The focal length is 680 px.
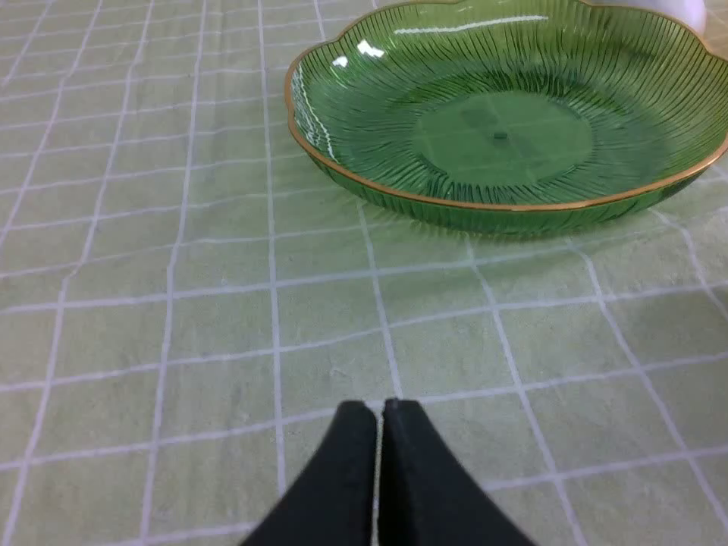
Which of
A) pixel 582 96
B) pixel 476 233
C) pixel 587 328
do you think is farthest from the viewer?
pixel 582 96

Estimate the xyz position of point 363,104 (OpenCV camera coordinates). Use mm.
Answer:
(0, -103, 418)

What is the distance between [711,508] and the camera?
22.7 centimetres

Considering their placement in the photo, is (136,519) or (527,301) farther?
(527,301)

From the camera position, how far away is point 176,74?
0.489 m

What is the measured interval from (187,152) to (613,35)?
0.882 ft

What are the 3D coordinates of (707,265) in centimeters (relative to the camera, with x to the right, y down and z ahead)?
(15.5, -0.3, 31.1)

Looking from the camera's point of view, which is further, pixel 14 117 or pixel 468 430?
pixel 14 117

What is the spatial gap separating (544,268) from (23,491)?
23.0cm

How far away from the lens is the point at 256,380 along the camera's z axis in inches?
10.92

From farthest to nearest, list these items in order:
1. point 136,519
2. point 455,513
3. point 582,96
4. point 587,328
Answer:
1. point 582,96
2. point 587,328
3. point 136,519
4. point 455,513

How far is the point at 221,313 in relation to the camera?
1.005 feet

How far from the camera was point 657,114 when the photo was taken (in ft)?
1.306

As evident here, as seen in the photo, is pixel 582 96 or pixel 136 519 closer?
pixel 136 519

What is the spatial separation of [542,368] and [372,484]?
195 millimetres

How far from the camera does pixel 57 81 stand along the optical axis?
493mm

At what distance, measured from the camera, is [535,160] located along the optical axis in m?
0.385

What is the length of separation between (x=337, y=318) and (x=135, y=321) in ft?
0.296

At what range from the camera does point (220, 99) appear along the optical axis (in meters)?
0.458

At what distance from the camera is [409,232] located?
0.340 metres

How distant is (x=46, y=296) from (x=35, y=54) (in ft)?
0.958

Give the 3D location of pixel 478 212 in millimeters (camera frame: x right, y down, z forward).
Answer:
(50, -26, 297)

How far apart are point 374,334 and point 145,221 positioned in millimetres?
149
